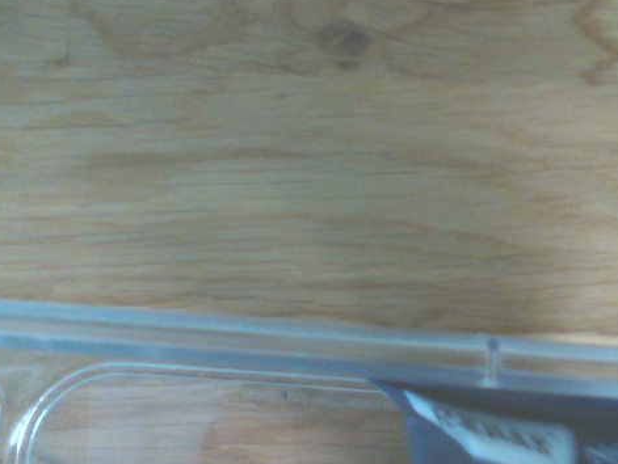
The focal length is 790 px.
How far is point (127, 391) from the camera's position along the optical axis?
0.187 meters

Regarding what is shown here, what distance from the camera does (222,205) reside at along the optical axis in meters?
0.186

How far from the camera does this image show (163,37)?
187mm

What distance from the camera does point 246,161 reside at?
186mm

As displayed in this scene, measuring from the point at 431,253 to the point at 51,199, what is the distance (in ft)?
0.294

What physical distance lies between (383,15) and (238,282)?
71mm

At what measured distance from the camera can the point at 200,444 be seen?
18.5 cm

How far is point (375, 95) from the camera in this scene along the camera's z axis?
18.3 cm

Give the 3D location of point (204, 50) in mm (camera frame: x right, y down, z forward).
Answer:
(-25, -43, 186)

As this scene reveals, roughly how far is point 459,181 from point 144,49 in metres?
0.080

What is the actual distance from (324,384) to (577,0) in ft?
0.345

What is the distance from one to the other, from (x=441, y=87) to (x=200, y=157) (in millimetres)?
59

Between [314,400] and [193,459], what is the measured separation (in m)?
0.031

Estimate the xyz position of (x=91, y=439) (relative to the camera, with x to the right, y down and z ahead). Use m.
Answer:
(-0.050, 0.048, 0.187)

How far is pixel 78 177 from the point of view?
7.42 inches

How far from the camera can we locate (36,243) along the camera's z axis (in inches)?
7.45

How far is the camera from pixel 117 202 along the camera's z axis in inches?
7.39

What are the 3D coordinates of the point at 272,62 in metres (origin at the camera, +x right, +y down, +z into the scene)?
(-0.009, -0.040, 0.185)
